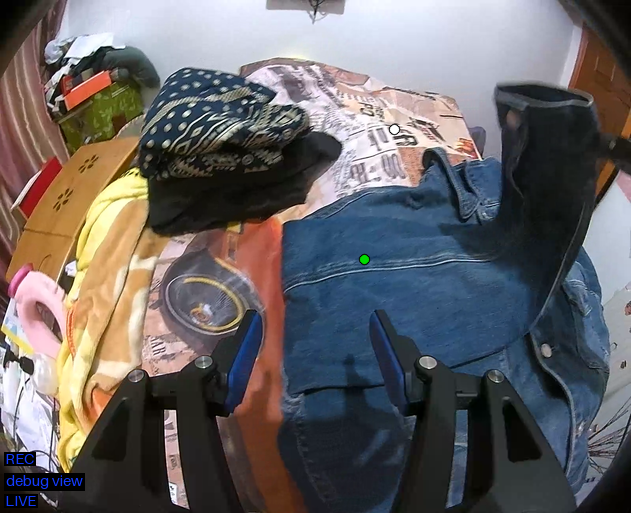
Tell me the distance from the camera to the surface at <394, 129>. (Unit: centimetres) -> Close to 36.2 centimeters.
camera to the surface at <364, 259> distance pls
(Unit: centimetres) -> Around 22.7 centimeters.
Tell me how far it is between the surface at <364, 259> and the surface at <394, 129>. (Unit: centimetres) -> About 27.2 centimeters, straight-line.
